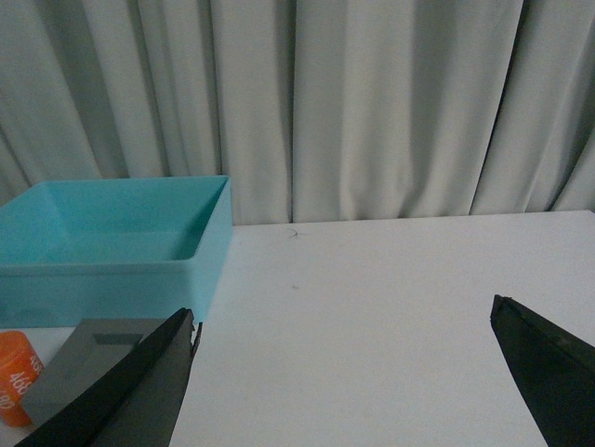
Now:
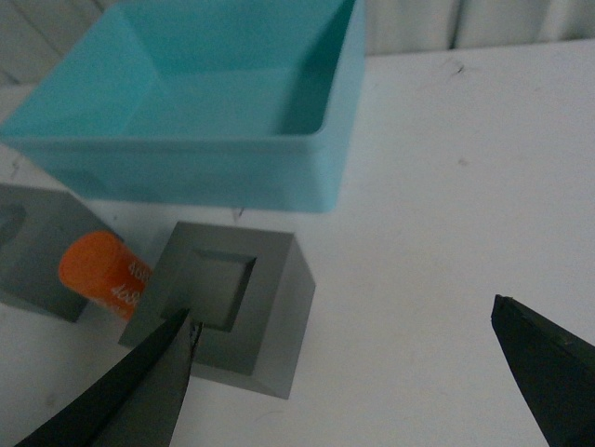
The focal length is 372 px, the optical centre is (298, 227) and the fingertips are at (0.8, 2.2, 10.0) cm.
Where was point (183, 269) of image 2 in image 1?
[80, 353]
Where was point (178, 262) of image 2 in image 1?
[77, 348]
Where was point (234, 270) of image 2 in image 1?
[124, 350]
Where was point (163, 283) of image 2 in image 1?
[65, 360]
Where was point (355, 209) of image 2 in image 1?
[220, 320]
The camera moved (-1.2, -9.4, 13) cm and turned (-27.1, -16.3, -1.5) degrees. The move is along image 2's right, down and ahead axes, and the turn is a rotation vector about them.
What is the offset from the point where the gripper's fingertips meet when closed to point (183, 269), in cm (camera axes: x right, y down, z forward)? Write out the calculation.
Same point in image 1: (80, 353)
Lens distortion: small
Without the rotation = (80, 353) rotated by (27.1, 16.3, 1.5) degrees = (211, 164)
Shift in y = 164 - 269 = -105 px
Pixels from centre = 164 - 227 = -63 px
Depth = (focal length · move down - pixels from centre · move ahead) / shift = (372 · (-9.4) - (-63) · 13) / (-105) = (-3496.8 - (-819)) / (-105) = -2677.8 / (-105) = 25.5 cm
Right of the camera = (x - centre x) · depth / focal length = (183 - 298) · 25.5 / 372 = -7.9 cm
Down from the camera = (y - centre y) · depth / focal length = (269 - 227) · 25.5 / 372 = 2.9 cm
Offset = (right, down, depth) - fingertips = (-7.9, 2.9, 25.5) - (0.8, 2.2, 10.0) = (-8.7, 0.7, 15.5) cm
Is that point where the fingertips would close? no
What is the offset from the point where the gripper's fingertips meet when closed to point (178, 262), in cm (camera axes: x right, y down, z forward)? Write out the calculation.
Same point in image 1: (77, 348)
Lens distortion: small
Without the rotation = (77, 348) rotated by (27.1, 16.3, 1.5) degrees = (208, 160)
Shift in y = 160 - 262 = -102 px
Pixels from centre = 160 - 227 = -67 px
Depth = (focal length · move down - pixels from centre · move ahead) / shift = (372 · (-9.4) - (-67) · 13) / (-102) = (-3496.8 - (-871)) / (-102) = -2625.8 / (-102) = 25.7 cm
Right of the camera = (x - centre x) · depth / focal length = (178 - 298) · 25.7 / 372 = -8.3 cm
Down from the camera = (y - centre y) · depth / focal length = (262 - 227) · 25.7 / 372 = 2.4 cm
Offset = (right, down, depth) - fingertips = (-8.3, 2.4, 25.7) - (0.8, 2.2, 10.0) = (-9.1, 0.2, 15.7) cm
Is that point where the fingertips would close? no
